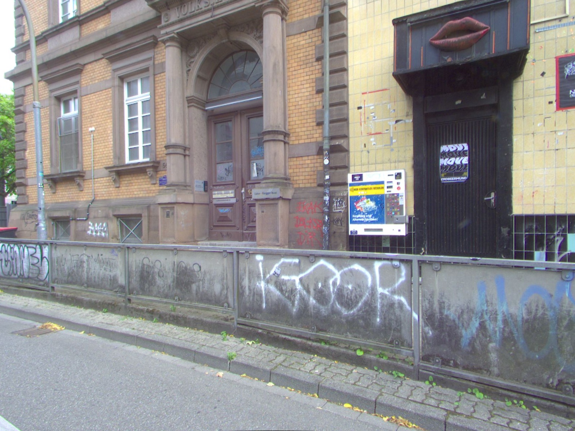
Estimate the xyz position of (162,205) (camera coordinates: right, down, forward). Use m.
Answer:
(-2.91, -0.22, 8.05)

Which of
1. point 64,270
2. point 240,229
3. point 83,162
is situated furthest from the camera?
point 83,162

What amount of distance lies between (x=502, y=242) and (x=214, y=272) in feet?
14.6

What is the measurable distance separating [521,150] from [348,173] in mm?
2622

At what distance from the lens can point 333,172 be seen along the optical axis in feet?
21.9

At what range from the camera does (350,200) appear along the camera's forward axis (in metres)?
6.33

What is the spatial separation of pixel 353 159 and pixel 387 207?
1.24 m

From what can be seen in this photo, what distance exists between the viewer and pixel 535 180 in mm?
5410

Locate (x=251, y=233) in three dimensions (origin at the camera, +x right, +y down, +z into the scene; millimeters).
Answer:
(-854, 401, 8149)

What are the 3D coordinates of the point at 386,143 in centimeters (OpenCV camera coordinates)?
(173, -123, 635)

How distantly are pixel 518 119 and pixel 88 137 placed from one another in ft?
33.9

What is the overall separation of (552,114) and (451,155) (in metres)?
1.38

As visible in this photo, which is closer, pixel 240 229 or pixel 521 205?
pixel 521 205

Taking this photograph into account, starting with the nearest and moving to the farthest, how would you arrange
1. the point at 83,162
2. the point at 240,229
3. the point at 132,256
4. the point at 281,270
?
the point at 281,270, the point at 132,256, the point at 240,229, the point at 83,162

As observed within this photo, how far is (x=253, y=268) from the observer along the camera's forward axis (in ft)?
13.5

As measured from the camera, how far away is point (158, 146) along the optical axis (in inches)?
347

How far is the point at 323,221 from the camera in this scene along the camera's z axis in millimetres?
6645

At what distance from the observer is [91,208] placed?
384 inches

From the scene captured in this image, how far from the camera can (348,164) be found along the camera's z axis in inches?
258

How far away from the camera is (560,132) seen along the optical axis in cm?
524

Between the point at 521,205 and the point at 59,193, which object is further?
the point at 59,193

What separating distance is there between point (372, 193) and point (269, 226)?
2041 millimetres

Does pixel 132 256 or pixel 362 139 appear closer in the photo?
pixel 132 256
